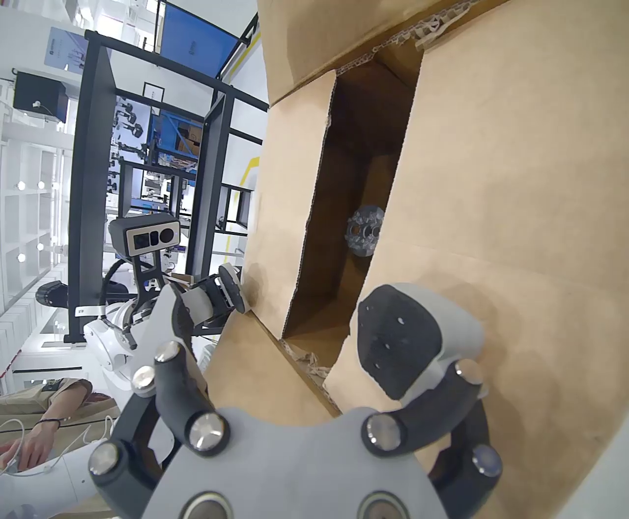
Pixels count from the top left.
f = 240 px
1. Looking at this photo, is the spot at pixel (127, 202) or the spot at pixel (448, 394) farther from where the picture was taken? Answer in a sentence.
The spot at pixel (127, 202) is further away.
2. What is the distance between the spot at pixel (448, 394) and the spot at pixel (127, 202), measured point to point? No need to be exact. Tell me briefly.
approx 1.78 m
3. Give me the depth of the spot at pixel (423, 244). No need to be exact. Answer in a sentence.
It's 0.11 m away.
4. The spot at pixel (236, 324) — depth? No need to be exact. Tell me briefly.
Roughly 0.28 m from the viewpoint.
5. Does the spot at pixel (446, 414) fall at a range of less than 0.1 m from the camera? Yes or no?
yes
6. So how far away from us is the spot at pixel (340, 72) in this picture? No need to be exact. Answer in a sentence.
I'd say 0.17 m.
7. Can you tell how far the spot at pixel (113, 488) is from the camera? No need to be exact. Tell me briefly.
Close to 0.05 m.
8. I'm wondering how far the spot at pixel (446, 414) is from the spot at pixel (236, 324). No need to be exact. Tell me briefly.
Roughly 0.26 m in a straight line.
